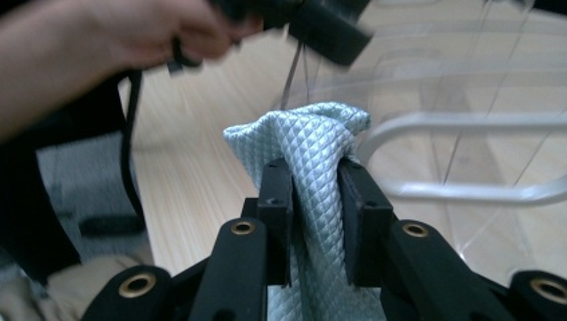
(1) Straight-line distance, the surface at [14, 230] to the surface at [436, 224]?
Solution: ~47.0 centimetres
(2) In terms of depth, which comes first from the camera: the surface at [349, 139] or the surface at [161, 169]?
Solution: the surface at [349, 139]
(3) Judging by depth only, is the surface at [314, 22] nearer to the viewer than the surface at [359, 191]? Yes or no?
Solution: no
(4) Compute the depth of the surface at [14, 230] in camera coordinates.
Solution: ~35.7 centimetres
